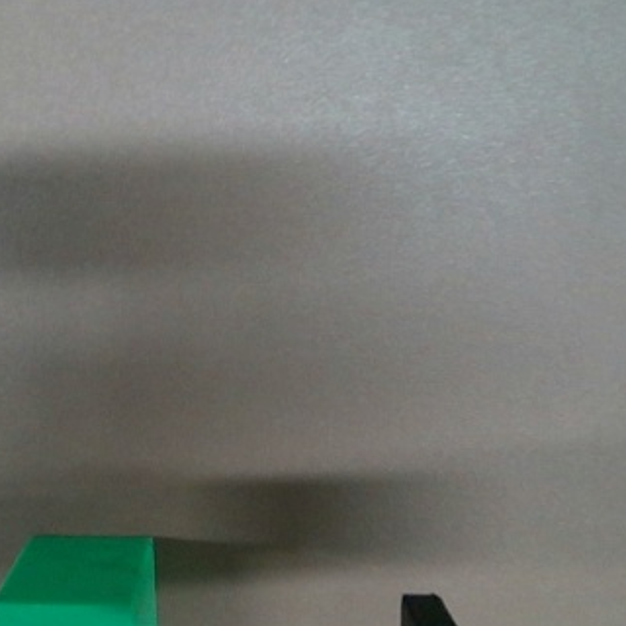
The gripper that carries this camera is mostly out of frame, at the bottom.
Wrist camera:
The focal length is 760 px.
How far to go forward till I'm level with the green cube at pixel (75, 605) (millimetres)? Approx. 16 millimetres.
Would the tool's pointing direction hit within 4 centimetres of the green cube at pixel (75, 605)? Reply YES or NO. YES.
